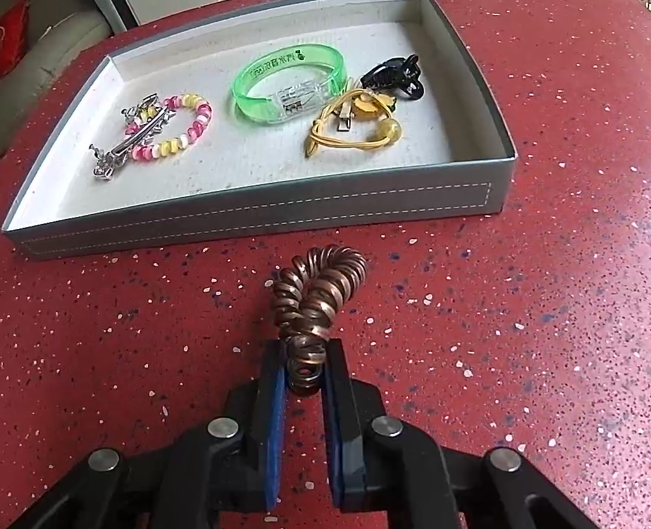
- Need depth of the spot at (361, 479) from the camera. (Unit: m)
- Estimated at 0.069 metres.
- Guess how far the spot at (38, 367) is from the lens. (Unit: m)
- Close to 0.172 metres.
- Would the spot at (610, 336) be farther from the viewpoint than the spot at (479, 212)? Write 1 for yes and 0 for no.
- 0
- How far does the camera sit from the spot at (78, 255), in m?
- The camera is 0.206 metres from the spot at (78, 255).
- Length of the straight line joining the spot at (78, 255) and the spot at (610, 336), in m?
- Around 0.286 metres, point to point.
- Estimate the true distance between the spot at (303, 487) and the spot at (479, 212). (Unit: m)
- Looks like 0.138 metres.
